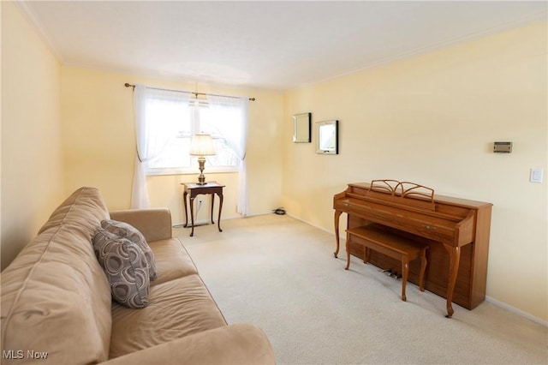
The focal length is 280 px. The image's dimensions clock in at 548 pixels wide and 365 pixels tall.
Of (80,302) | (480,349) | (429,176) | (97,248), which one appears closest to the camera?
(80,302)

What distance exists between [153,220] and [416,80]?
9.79ft

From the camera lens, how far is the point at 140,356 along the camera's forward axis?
0.86 meters

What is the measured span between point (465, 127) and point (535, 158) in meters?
0.57

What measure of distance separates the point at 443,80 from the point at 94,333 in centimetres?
319

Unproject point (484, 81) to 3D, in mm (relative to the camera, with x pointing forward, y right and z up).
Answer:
(2408, 1799, 861)

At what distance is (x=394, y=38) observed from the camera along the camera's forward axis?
102 inches

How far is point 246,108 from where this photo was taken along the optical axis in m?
4.74

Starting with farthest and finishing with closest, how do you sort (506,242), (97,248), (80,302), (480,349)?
(506,242) > (480,349) > (97,248) > (80,302)

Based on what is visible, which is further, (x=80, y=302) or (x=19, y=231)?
(x=19, y=231)

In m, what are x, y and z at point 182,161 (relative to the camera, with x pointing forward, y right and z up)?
(4.51, -1.46, 0.34)

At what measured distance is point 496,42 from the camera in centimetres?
234

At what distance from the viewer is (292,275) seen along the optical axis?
2904 mm

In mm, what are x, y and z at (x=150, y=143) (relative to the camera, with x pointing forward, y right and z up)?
(4156, -1827, 575)

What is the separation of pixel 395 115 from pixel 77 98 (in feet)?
13.0

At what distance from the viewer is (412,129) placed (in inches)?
118

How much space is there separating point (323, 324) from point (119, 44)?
3214mm

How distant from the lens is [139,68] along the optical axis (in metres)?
3.65

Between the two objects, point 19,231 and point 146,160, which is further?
point 146,160

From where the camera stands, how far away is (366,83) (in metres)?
3.53

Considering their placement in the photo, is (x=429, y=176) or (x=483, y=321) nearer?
(x=483, y=321)

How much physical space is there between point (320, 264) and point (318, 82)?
8.80 ft

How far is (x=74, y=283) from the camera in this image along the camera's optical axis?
1027 millimetres
